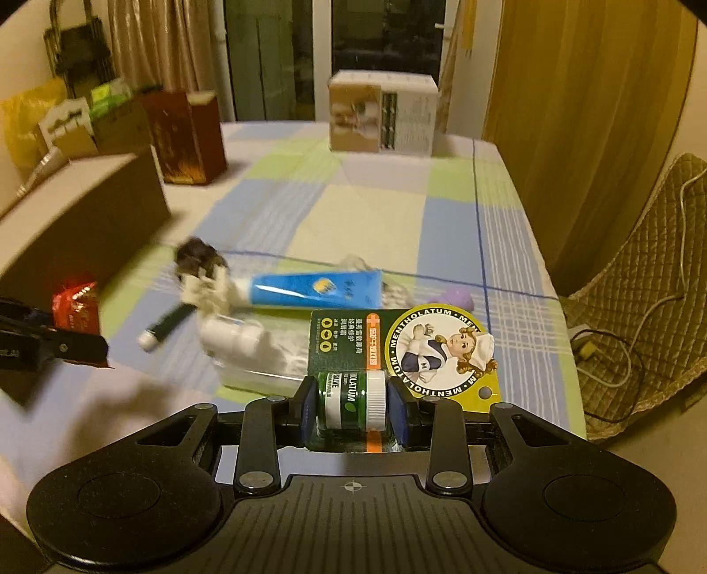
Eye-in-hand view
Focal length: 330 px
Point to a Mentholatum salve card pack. column 410, row 345
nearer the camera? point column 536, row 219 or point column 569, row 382 point column 569, row 382
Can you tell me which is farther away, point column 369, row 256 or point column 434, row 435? point column 369, row 256
